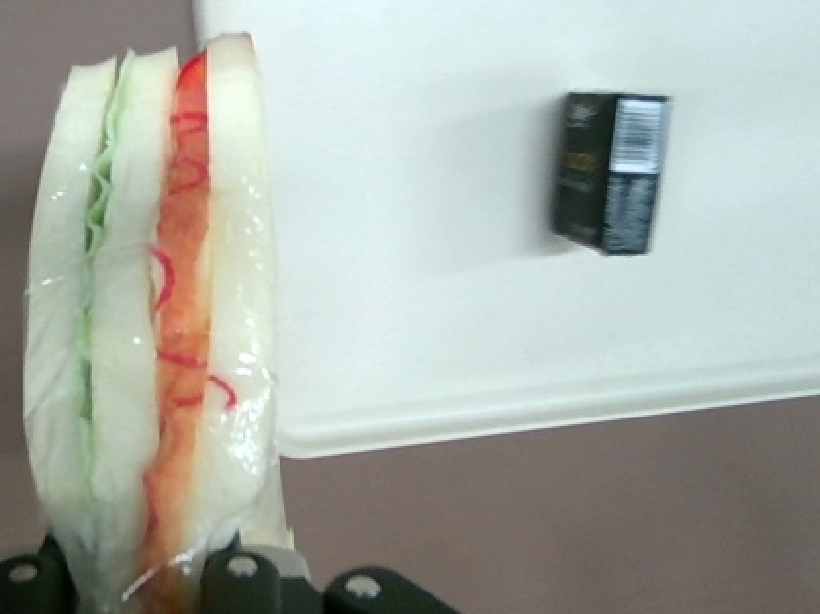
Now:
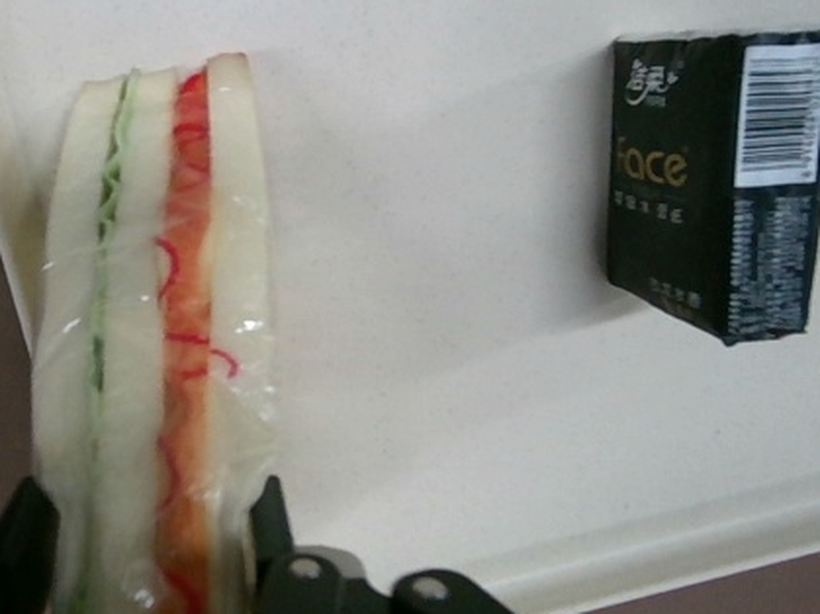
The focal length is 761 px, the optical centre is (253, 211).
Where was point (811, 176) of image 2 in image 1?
[653, 170]
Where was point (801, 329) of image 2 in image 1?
[644, 252]
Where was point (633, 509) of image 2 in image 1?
[558, 376]
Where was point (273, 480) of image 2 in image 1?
on the gripper
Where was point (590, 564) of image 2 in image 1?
[528, 407]
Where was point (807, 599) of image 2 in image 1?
[661, 449]
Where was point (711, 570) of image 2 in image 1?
[601, 417]
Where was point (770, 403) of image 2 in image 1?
[646, 320]
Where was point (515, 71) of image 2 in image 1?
[511, 103]
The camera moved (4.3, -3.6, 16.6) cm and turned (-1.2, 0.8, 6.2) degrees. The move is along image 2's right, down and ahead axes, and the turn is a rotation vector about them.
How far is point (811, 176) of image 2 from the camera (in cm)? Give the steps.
In image 1: (653, 170)
Lens distortion: small
With the camera's turn undone = (653, 170) rotated by (1.2, -0.8, -6.2) degrees = (633, 112)
Disparity in x = 633 - 811 = -178 px
Pixels from centre = 633 - 253 = 380 px
Depth = (focal length * move right - pixels from centre * move ahead) / disparity = (761 * 4.3 - 380 * 16.6) / (-178) = (3272.3 - 6308) / (-178) = -3035.7 / (-178) = 17.1 cm
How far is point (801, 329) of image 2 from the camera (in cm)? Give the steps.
In image 1: (644, 252)
Lens distortion: small
With the camera's turn undone = (644, 252) rotated by (1.2, -0.8, -6.2) degrees = (632, 194)
Disparity in x = 632 - 801 = -169 px
Pixels from centre = 632 - 253 = 379 px
Depth = (focal length * move right - pixels from centre * move ahead) / disparity = (761 * 4.3 - 379 * 16.6) / (-169) = (3272.3 - 6291.4) / (-169) = -3019.1 / (-169) = 17.9 cm
